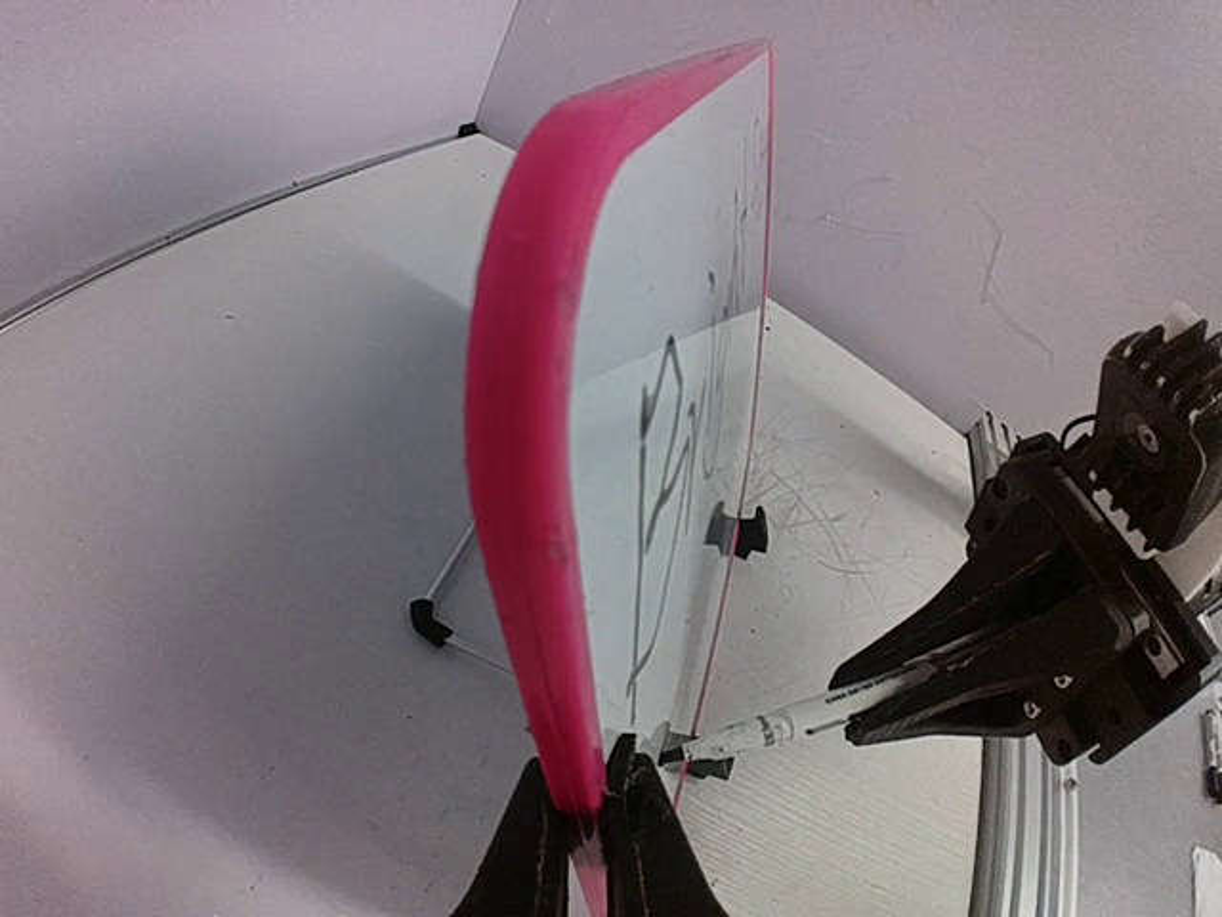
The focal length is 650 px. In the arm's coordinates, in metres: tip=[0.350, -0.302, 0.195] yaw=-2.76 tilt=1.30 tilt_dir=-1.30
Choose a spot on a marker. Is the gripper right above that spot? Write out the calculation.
Marker: at (783, 728)
Where the gripper would land: (430, 900)
Error right in the picture ≈ 0.063 m
Error up in the picture ≈ 0.029 m
Picture right, in the arm's axes = (cos(yaw), sin(yaw)) = (cos(-2.76), sin(-2.76)) = (-0.928, -0.372)
Picture up, in the arm's axes = (-sin(yaw), cos(yaw)) = (0.372, -0.928)
Move = error right * picture right + error up * picture up = 0.063 * (-0.928, -0.372) + 0.029 * (0.372, -0.928) = (-0.048, -0.050) m
Target = tip + move = (0.350, -0.302) + (-0.048, -0.050) = (0.302, -0.352) m
Distance to move = sqrt((-0.048)^2 + (-0.050)^2) = 0.069 m
Lined up (within 0.02 m)? 0.069 >= 0.02, so no
